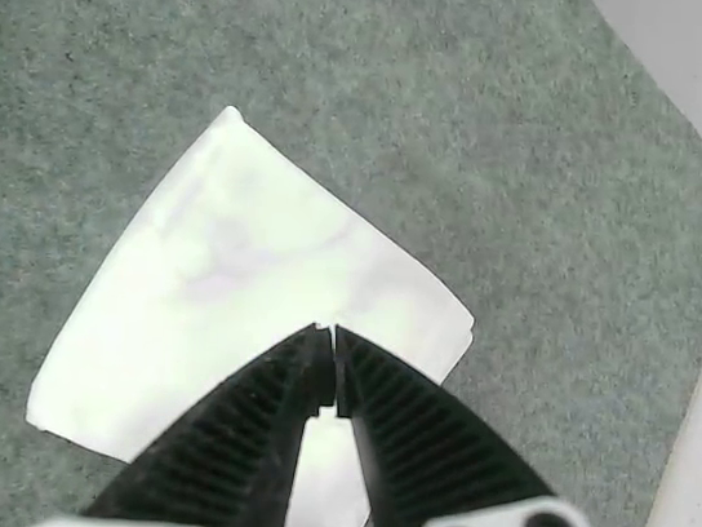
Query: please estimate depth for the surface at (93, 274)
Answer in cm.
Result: 25.1
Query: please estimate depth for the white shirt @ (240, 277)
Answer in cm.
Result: 26.9
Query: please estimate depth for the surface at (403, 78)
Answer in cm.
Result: 31.4
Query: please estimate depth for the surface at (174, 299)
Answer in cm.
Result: 25.5
